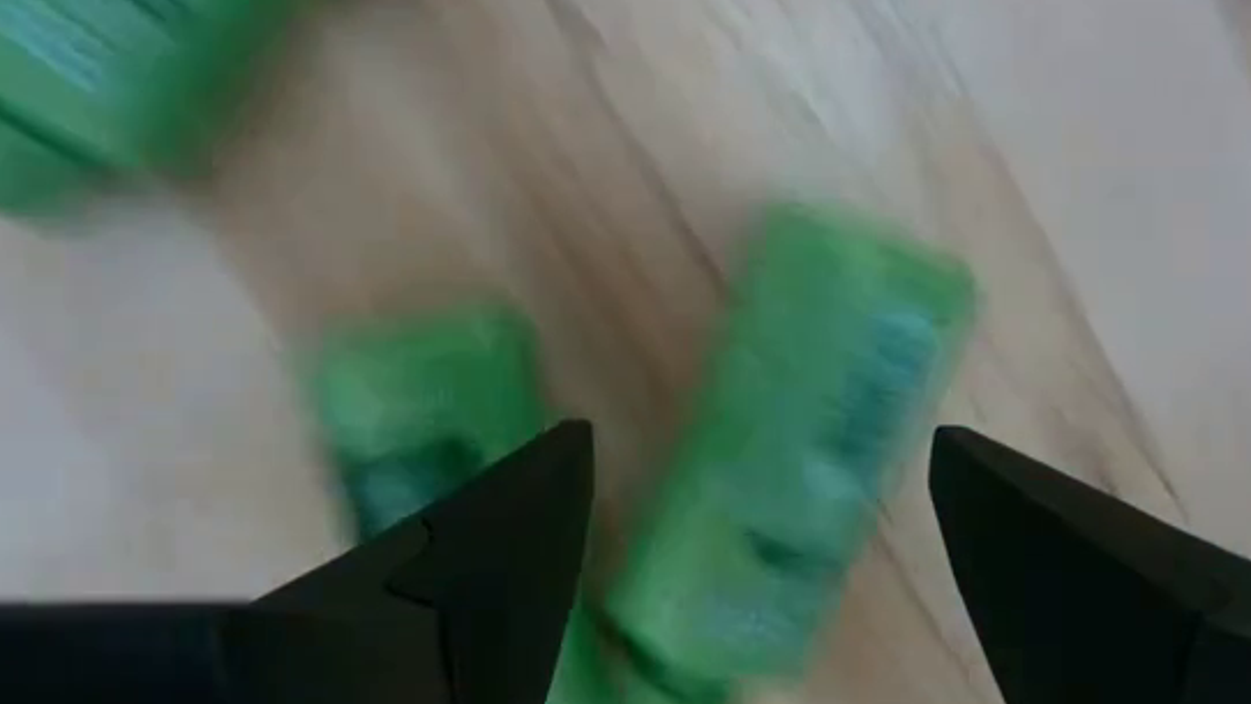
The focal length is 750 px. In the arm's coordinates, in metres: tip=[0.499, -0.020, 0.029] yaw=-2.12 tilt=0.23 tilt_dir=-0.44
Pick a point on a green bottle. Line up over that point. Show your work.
Green bottle: pixel (855, 303)
Where the gripper would land: (764, 434)
Error right in the image ≈ 0.014 m
Error up in the image ≈ 0.021 m
Image right, in the arm's axes = (cos(yaw), sin(yaw)) = (cos(-2.12), sin(-2.12)) = (-0.522, -0.853)
Image up, in the arm's axes = (-sin(yaw), cos(yaw)) = (0.853, -0.522)
Move = error right × image right + error up × image up = 0.014 × (-0.522, -0.853) + 0.021 × (0.853, -0.522) = (0.011, -0.023) m
New position = tip + move = (0.499, -0.020) + (0.011, -0.023) = (0.510, -0.043) m
Distance to move = √(0.011² + (-0.023)²) = 0.025 m
Lined up before the move (within 0.02 m)? 0.025 ≥ 0.02, so no
